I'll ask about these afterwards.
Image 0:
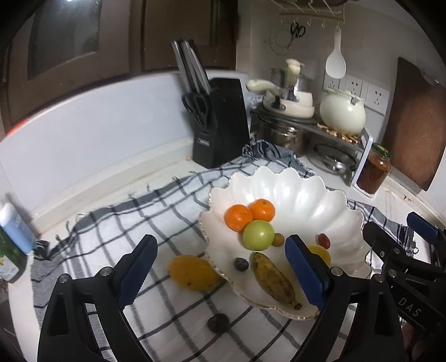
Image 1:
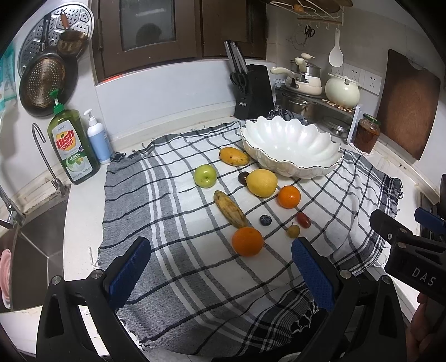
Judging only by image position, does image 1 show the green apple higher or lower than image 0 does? higher
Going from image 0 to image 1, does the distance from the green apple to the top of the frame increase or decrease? decrease
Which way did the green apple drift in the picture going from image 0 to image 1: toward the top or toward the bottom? toward the top
